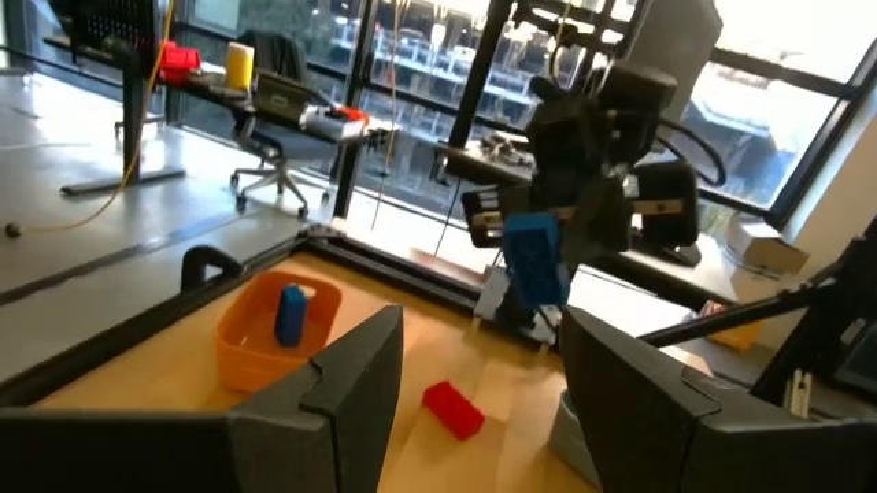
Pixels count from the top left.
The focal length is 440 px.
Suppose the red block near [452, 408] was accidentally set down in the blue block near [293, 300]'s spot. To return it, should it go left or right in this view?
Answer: Right
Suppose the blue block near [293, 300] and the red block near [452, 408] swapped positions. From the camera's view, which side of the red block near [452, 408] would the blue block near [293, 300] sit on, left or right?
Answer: Right
